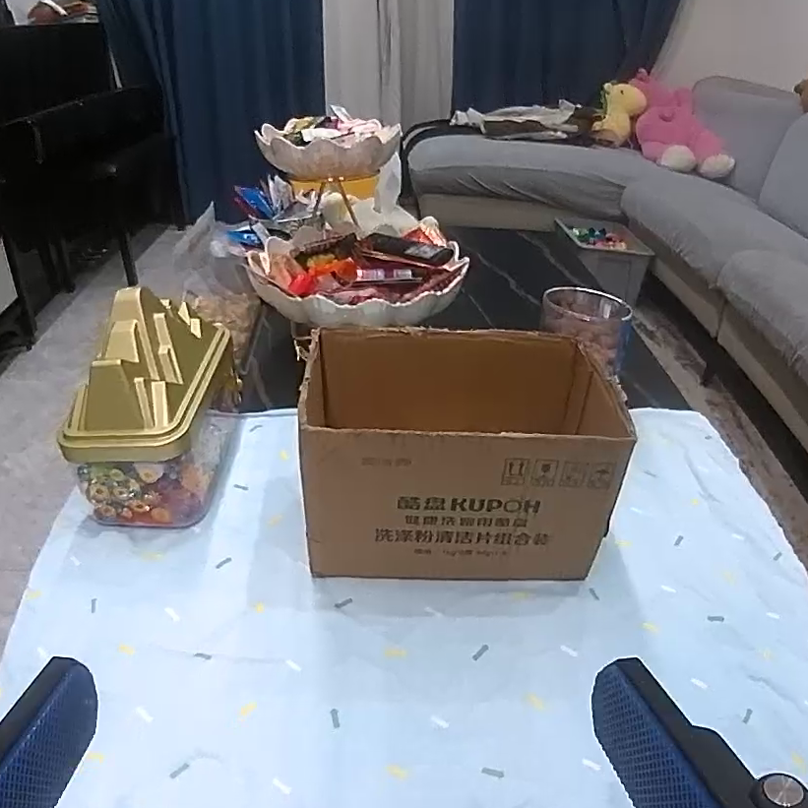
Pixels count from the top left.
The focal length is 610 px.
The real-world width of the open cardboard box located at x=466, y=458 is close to 22.7 centimetres.
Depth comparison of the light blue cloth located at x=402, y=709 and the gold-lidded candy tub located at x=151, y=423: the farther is the gold-lidded candy tub.
